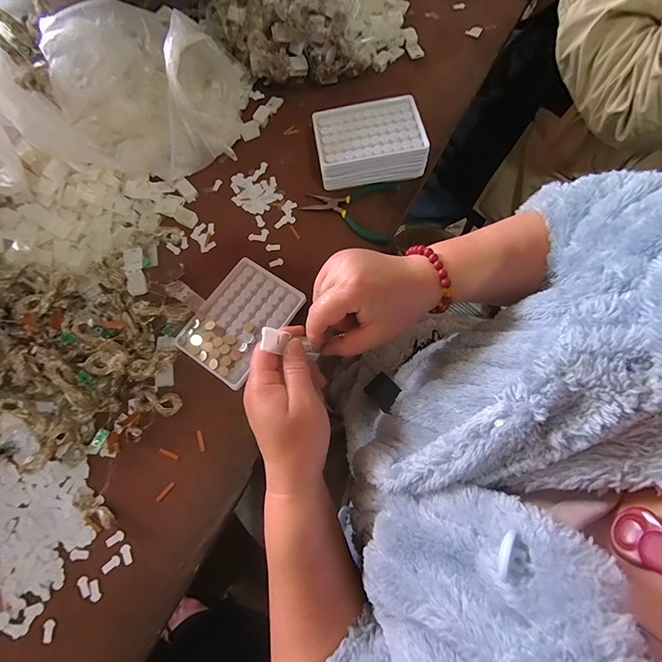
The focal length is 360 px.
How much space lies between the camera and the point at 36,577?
34.1 centimetres

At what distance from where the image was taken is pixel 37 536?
1.151ft

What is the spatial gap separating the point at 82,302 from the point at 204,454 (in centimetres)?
23.0

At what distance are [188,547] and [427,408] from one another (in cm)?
26.6

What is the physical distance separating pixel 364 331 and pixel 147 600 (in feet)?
1.054

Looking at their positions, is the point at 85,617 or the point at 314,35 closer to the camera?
the point at 85,617

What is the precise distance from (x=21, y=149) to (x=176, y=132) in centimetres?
18.3

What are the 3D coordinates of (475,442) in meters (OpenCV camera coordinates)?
(0.080, 0.062, 0.197)

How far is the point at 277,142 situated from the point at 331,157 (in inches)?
4.54

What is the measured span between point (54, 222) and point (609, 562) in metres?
0.548

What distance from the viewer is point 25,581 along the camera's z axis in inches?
13.43

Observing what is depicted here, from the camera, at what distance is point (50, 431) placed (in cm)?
35.8

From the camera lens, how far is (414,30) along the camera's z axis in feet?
1.794

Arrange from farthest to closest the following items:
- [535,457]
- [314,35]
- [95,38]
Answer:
[314,35], [95,38], [535,457]

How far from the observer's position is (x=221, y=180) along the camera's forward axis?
483 millimetres

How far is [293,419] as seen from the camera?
259mm

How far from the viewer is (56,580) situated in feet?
1.122

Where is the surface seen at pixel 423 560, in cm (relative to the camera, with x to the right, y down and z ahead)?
(5.5, 13.7, 21.3)

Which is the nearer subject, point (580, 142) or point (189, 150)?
point (189, 150)

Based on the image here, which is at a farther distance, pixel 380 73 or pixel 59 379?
pixel 380 73

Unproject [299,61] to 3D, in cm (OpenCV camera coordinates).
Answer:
(-4.3, -37.4, 49.5)

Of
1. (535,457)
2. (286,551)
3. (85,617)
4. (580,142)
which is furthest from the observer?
(580,142)

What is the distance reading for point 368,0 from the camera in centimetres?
54.5
